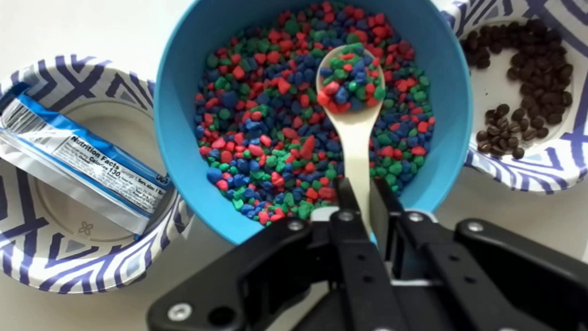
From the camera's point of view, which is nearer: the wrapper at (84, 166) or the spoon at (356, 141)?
the spoon
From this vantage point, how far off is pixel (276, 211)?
approximately 22.0 cm
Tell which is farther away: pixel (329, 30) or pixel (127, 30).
pixel (127, 30)
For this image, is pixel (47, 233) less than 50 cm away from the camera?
yes
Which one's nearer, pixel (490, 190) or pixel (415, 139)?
pixel (415, 139)
